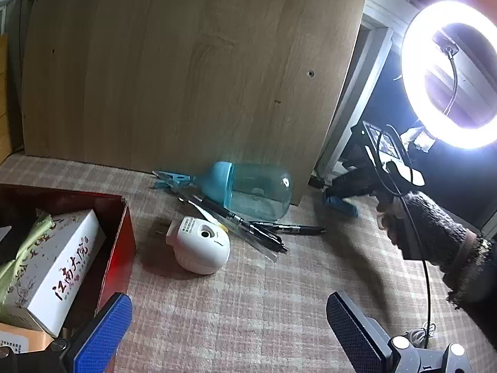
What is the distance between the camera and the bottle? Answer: 0.331 metres
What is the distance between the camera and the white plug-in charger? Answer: 0.240 metres
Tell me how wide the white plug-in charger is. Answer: 0.071 metres
